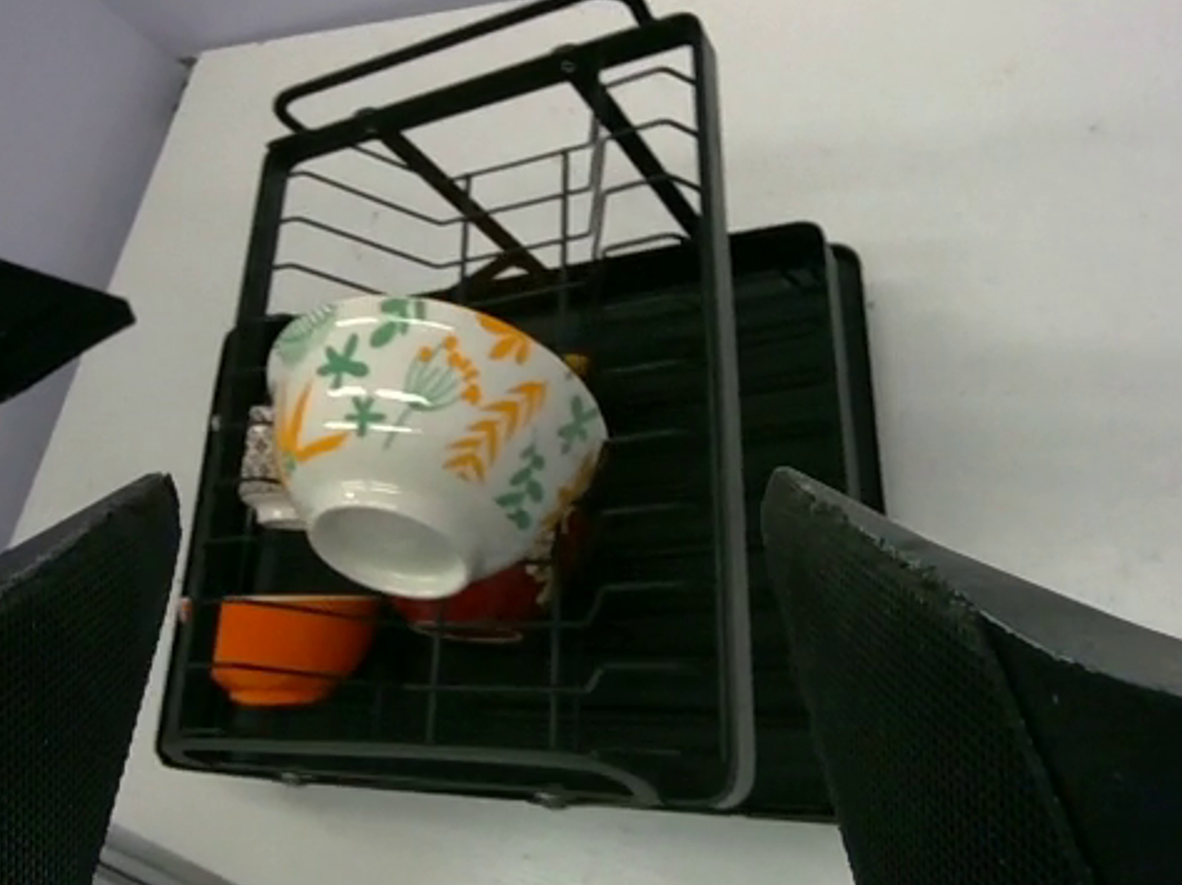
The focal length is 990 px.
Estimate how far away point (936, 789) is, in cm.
9.2
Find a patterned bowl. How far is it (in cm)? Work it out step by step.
Pixel: (437, 437)
Endpoints: (291, 498), (563, 362)
Size in pixels = √((563 - 291)² + (498 - 362)²) = 304 px
Actual size ≈ 9.5 cm
Depth = focal length · actual size / size in pixels = 990 · 9.5 / 304 = 30.9 cm
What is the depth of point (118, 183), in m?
1.017
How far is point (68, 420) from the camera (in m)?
0.907
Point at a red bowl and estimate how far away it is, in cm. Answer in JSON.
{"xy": [492, 612], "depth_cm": 47.9}
